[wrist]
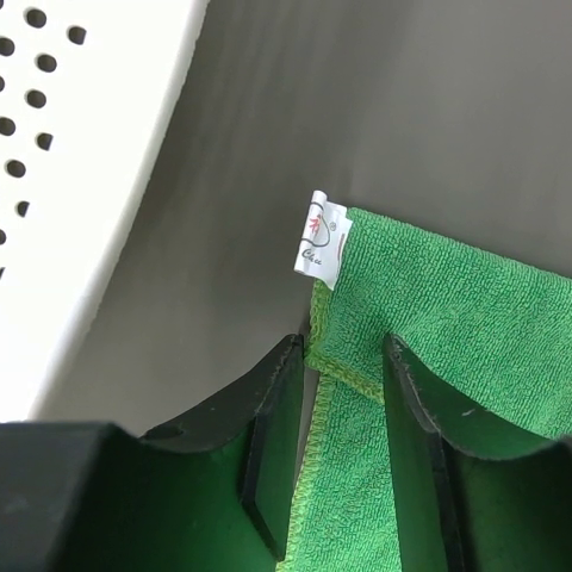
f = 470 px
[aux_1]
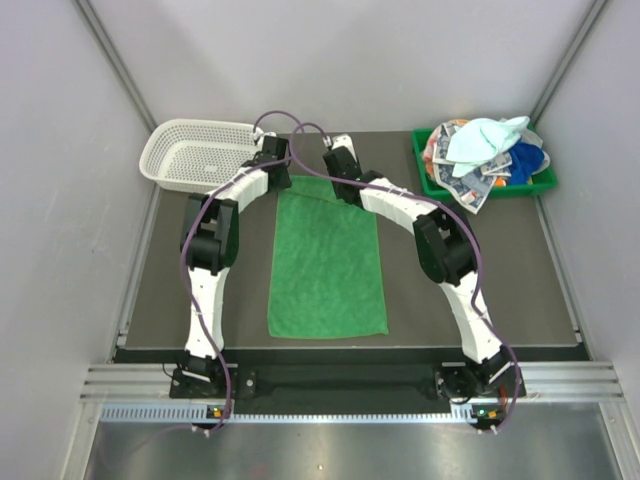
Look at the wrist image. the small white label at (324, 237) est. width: 0.013 m.
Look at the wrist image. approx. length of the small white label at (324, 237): 0.025 m.
